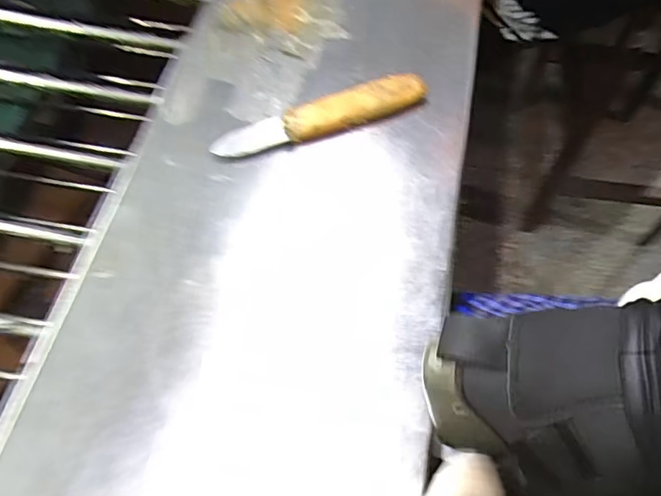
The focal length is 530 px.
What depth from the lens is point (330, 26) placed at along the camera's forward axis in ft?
1.480

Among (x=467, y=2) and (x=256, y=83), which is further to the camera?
(x=467, y=2)

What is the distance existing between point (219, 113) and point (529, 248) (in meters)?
0.907

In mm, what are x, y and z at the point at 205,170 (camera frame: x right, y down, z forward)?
(-89, -55, 381)

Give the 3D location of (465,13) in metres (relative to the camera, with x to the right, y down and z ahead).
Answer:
(0.120, -0.207, 0.461)

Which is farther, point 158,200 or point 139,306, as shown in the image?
point 158,200

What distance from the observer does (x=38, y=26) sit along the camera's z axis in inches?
20.16

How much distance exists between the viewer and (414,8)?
47.2cm

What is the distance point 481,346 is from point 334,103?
229mm

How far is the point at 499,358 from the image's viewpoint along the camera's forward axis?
22.9 cm

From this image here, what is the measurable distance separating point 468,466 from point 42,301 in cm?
71.3

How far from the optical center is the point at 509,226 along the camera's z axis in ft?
3.845

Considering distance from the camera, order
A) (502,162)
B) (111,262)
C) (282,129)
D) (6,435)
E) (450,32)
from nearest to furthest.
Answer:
1. (6,435)
2. (111,262)
3. (282,129)
4. (450,32)
5. (502,162)

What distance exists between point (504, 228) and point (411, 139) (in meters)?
0.845

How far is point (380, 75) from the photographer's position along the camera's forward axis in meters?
0.421

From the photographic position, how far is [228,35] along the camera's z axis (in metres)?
0.446

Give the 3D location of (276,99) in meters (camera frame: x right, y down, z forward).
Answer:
(-0.042, -0.115, 0.412)

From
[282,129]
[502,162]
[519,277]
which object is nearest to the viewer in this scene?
[282,129]

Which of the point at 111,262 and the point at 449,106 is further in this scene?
the point at 449,106

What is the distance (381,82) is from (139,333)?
0.246 meters

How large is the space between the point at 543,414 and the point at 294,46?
0.345 metres

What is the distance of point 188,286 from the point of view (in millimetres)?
341

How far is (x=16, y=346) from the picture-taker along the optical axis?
946 millimetres
